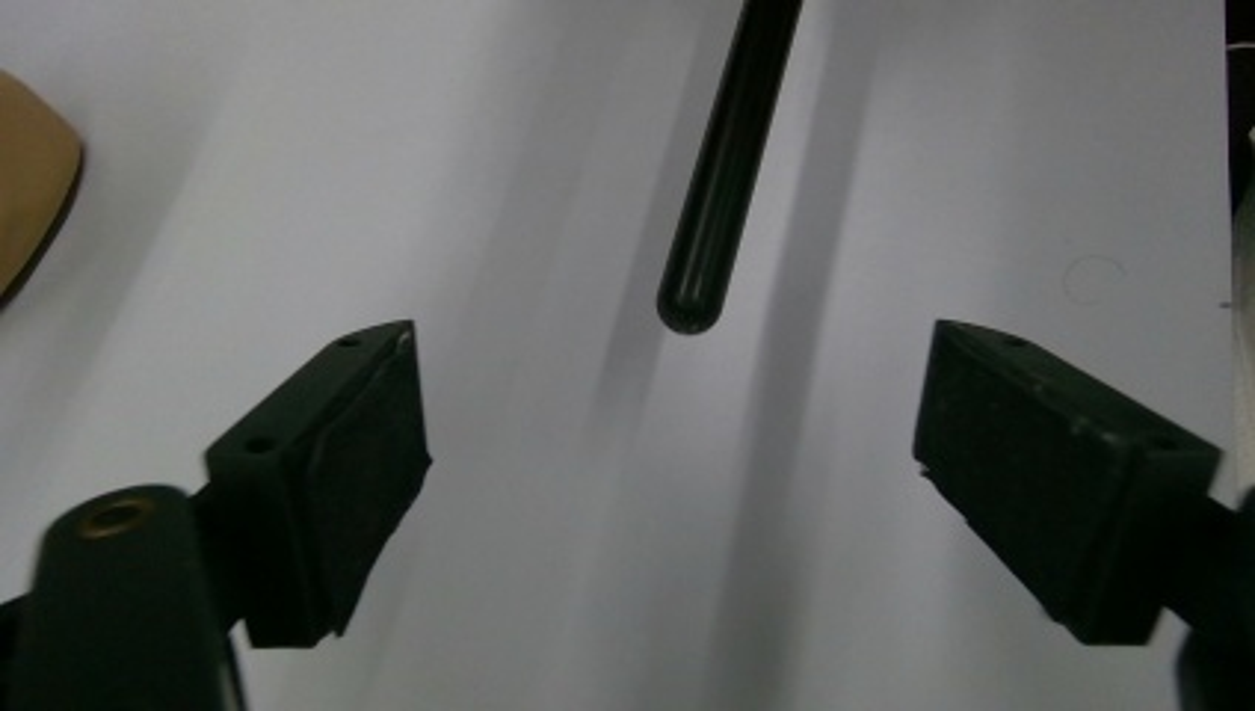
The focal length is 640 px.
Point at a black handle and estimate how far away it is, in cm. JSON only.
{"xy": [720, 191], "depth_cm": 11.4}
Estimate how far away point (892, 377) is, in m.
0.15
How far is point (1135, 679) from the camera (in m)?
0.13
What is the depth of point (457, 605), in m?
0.14
